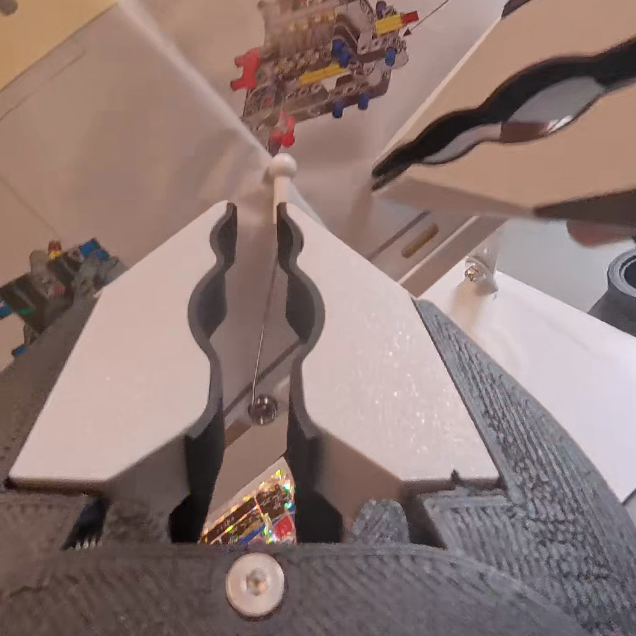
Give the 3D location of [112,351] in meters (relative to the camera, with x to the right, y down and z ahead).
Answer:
(-0.036, 0.006, 0.081)

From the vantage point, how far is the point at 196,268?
101mm

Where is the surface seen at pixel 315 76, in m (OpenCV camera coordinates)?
(-0.002, -0.089, 0.169)

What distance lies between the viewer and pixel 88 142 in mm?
136

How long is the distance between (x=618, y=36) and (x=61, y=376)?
0.480 feet

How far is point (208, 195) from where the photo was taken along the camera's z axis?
0.502 feet

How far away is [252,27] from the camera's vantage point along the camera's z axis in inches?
6.16

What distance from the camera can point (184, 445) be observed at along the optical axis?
7.0cm

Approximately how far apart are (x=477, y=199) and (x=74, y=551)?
0.445 feet

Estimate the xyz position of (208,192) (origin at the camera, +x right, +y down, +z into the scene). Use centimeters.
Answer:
(-3.7, -4.2, 15.3)

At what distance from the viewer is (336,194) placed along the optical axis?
0.178 m

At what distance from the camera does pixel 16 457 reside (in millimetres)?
65

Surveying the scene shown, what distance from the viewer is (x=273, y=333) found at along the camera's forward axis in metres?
0.169

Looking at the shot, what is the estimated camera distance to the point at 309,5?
0.531 ft

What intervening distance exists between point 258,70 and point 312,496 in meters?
0.264
